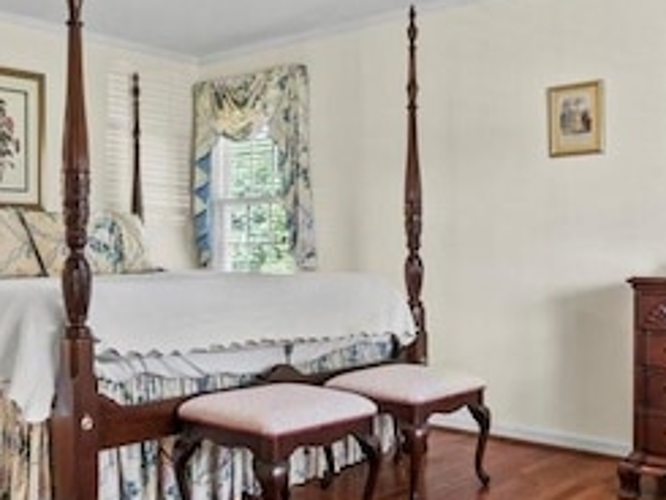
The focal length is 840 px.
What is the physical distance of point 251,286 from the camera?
10.9 ft

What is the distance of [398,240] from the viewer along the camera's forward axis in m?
5.01

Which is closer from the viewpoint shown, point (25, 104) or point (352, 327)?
point (352, 327)

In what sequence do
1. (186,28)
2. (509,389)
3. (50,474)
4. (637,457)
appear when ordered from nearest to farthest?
(50,474)
(637,457)
(509,389)
(186,28)

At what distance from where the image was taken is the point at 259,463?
2662 mm

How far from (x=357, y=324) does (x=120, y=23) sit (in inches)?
103

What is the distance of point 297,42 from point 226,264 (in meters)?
1.57

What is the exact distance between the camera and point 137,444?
289 centimetres

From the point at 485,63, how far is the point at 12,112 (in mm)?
2714

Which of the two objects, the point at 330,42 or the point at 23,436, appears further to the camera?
the point at 330,42

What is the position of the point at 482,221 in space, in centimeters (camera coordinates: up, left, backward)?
(14, -80, -461)

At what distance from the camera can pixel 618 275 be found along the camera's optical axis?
4.11 metres

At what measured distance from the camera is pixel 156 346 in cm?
290

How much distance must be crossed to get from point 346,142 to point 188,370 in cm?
252

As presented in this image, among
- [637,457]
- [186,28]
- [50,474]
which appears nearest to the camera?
[50,474]

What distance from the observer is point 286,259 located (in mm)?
5503

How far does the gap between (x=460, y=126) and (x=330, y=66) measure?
41.1 inches

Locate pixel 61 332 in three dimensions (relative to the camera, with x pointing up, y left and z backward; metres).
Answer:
(-0.27, 0.88, -2.68)

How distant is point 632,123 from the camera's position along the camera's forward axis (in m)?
4.10

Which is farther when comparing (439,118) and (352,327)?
(439,118)

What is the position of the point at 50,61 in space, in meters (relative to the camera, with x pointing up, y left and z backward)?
(1.14, 1.72, -5.13)

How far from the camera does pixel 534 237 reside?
14.5ft

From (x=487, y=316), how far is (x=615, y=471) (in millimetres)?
1087
